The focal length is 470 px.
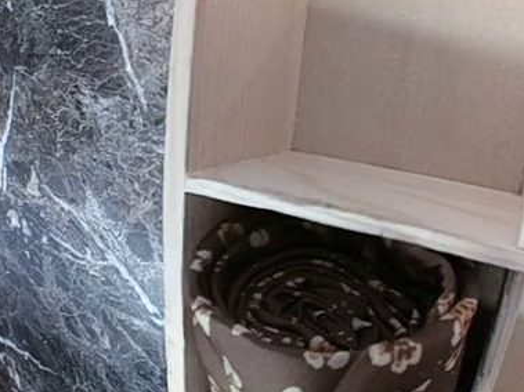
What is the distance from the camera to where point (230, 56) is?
10.9 cm

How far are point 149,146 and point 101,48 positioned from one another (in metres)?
0.051

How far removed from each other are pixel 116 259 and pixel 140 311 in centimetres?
2.5

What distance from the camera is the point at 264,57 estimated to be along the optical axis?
122 mm

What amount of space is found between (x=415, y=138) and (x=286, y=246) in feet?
0.156

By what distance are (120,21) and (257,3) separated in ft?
0.304

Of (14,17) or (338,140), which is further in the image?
(14,17)

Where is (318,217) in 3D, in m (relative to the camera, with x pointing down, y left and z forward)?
(0.004, -0.011, 0.092)

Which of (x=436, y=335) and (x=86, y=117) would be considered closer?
(x=436, y=335)

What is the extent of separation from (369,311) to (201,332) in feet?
0.124

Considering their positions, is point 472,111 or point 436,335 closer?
point 436,335

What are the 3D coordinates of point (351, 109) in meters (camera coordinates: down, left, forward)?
(-0.025, -0.026, 0.135)

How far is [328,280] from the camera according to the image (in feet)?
0.355

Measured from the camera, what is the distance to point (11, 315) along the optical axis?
28.2 centimetres

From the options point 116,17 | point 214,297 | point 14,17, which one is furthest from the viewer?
point 14,17

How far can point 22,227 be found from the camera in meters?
0.250

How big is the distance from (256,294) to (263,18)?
6.9 cm

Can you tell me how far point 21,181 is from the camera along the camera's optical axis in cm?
24.3

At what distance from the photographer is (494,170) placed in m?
0.117

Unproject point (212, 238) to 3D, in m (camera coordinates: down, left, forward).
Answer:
(0.010, 0.012, 0.112)

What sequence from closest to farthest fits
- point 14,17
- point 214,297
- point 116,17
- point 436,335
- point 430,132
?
point 436,335, point 214,297, point 430,132, point 116,17, point 14,17

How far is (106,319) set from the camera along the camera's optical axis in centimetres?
22.2

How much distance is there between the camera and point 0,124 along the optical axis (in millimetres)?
247
